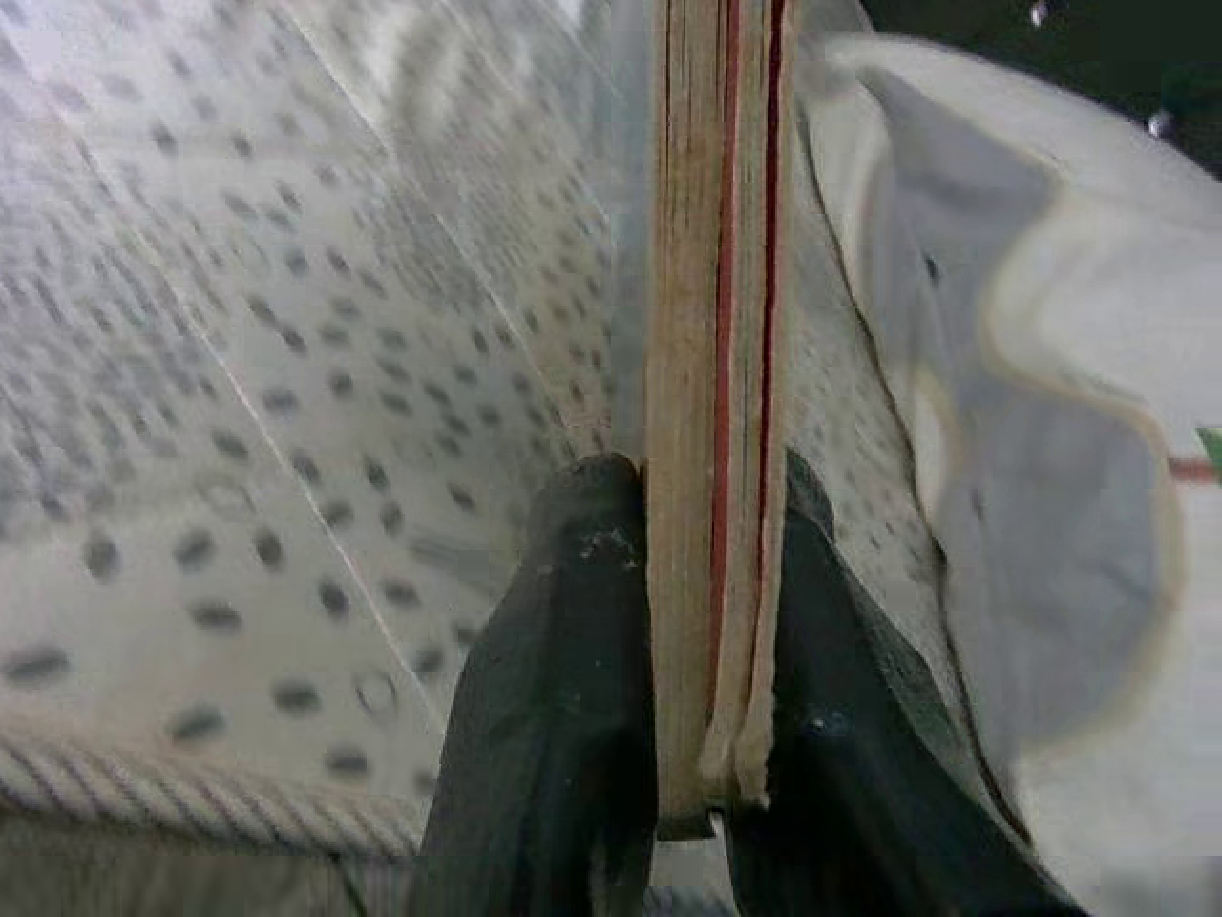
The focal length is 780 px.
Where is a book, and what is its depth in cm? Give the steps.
Location: (715, 449)
Endpoints: (646, 416), (778, 419)
Size in the image = √((778 − 646)² + (419 − 416)²) = 132 px
Real size ≈ 1.1 cm
Depth = focal length × real size ÷ size in the image = 780 × 1.1 ÷ 132 = 6.5 cm
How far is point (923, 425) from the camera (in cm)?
38.7
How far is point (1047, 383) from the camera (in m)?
0.335
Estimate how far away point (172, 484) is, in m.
0.149
